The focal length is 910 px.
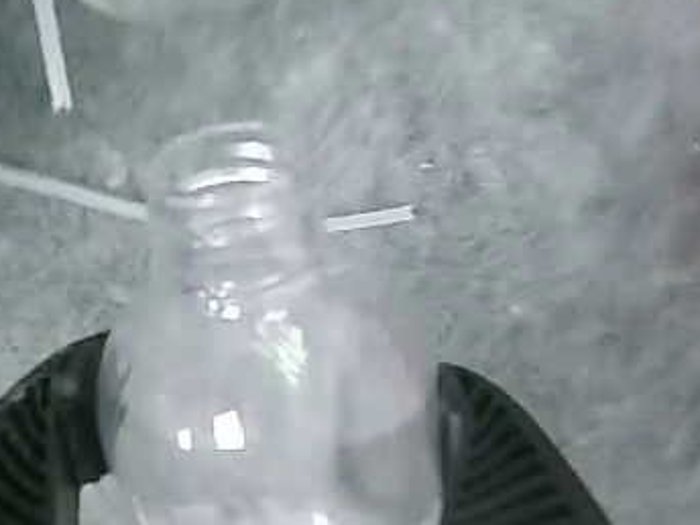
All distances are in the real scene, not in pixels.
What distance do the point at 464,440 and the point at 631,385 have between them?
0.126 meters

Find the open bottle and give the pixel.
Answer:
(235, 263)

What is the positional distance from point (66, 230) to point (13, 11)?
4.8 cm

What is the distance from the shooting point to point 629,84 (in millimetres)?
208

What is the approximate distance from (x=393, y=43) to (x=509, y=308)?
0.068 m

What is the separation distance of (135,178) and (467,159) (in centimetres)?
7.4

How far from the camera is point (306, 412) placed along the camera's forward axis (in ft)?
0.406

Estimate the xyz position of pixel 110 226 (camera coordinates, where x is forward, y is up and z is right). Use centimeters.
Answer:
(19.9, 0.8, -5.3)

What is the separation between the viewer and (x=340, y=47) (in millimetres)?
197

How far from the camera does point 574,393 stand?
0.228 meters

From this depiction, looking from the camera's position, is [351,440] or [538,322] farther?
[538,322]

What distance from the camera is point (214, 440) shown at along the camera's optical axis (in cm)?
12.3

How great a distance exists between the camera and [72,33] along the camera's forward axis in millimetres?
187

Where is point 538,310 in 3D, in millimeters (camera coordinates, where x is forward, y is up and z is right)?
(220, -11, 44)

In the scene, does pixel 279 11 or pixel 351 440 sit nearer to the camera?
pixel 351 440

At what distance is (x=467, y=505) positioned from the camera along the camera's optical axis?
10.4 cm

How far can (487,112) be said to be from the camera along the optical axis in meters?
0.206

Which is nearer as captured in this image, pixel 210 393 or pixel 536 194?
pixel 210 393
